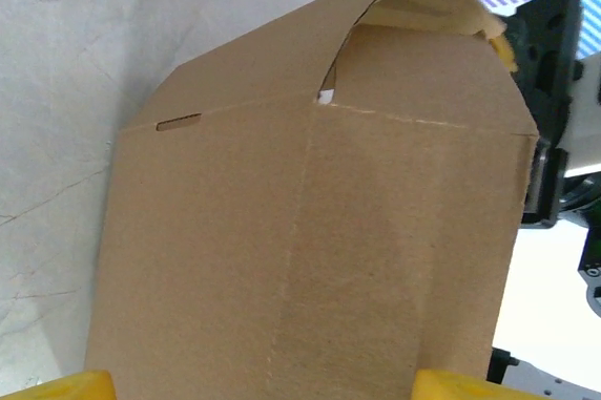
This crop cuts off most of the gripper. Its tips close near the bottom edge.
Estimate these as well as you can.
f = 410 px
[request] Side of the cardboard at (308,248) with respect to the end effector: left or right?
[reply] right
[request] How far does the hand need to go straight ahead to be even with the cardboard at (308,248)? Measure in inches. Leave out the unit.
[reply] 0.6
